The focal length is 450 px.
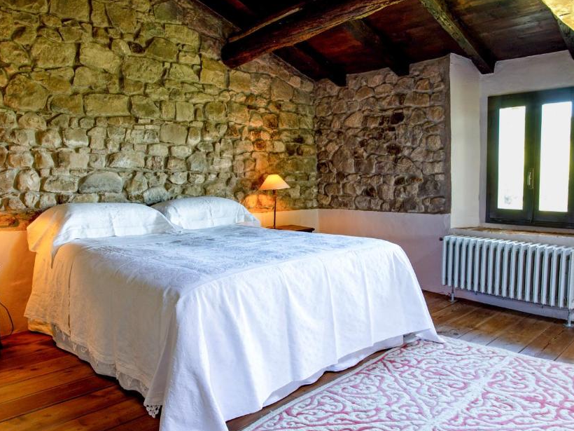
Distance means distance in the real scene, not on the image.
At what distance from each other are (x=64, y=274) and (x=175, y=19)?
2655 mm

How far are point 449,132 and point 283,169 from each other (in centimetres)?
187

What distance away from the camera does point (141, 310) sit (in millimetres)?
2141

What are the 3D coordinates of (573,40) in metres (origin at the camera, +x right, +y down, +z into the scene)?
(2.29, -1.40, 3.57)

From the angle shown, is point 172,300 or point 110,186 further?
point 110,186

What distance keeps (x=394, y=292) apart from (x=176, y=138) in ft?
8.32

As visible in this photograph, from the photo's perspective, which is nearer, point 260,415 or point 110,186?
point 260,415

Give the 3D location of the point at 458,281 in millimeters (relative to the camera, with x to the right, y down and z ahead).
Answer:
(1627, 626, 4229)

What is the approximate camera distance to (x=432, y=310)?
13.4ft

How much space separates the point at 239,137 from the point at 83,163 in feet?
5.45

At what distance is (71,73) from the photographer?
3655 mm

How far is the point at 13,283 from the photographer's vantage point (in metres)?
3.41

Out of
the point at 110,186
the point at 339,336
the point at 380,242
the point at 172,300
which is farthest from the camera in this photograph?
the point at 110,186

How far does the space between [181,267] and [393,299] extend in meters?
1.48

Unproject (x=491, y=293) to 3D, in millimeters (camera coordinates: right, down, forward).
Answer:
(1837, 700, 4001)

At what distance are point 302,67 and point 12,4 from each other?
296cm

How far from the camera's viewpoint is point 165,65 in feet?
13.8

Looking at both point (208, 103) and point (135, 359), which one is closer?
point (135, 359)

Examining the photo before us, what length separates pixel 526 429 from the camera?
2.11m

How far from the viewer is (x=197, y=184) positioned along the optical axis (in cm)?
448

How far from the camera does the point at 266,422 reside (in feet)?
7.10

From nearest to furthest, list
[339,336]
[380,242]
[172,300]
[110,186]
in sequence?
1. [172,300]
2. [339,336]
3. [380,242]
4. [110,186]

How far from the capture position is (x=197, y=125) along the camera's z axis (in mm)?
4468
